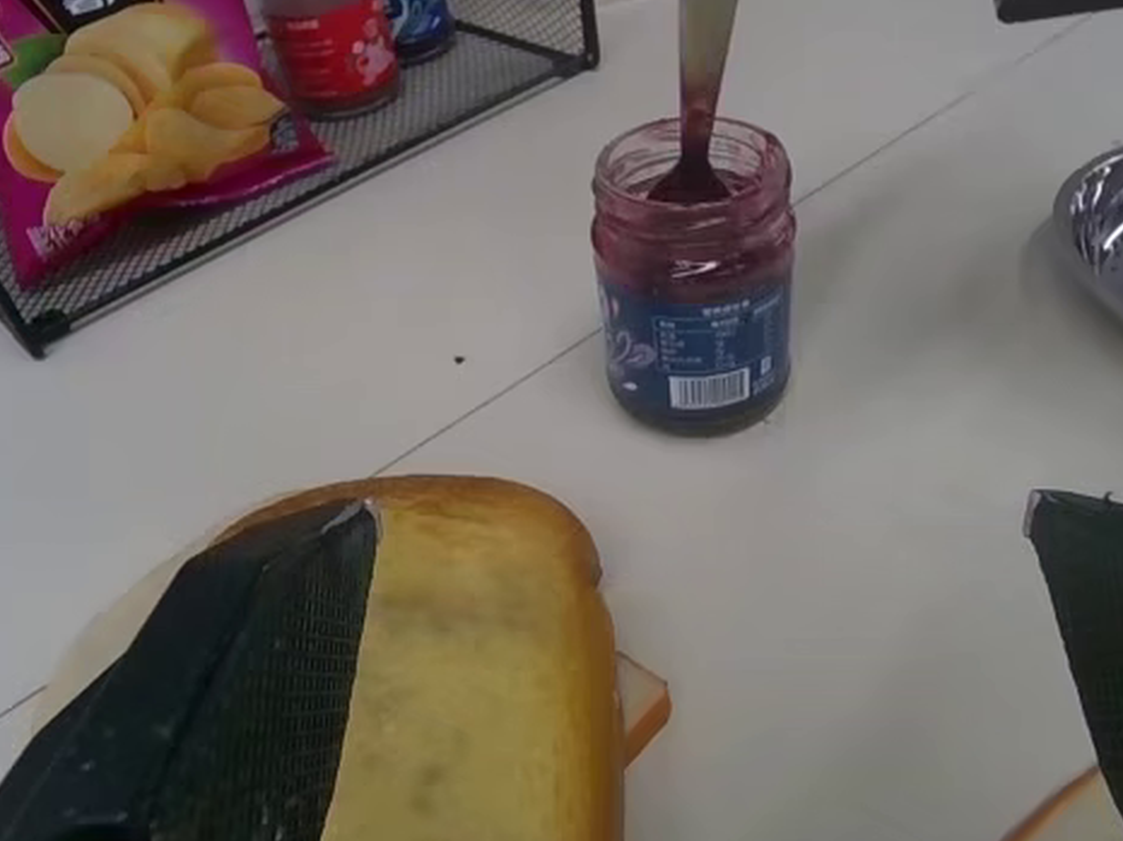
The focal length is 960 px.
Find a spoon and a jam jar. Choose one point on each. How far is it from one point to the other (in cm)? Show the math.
Spoon: pixel (700, 78), depth ≈ 24.8 cm
Jam jar: pixel (695, 275), depth ≈ 24.7 cm
Offset across the image ≈ 5.2 cm
Depth offset = 24.8 − 24.7 = 0.1 cm
Straight-line distance = √(offset across the image² + depth offset²) = √(5.2² + 0.1²) = 5.2 cm
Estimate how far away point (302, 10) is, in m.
0.423
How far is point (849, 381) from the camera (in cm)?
30.0
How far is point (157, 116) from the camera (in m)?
0.353
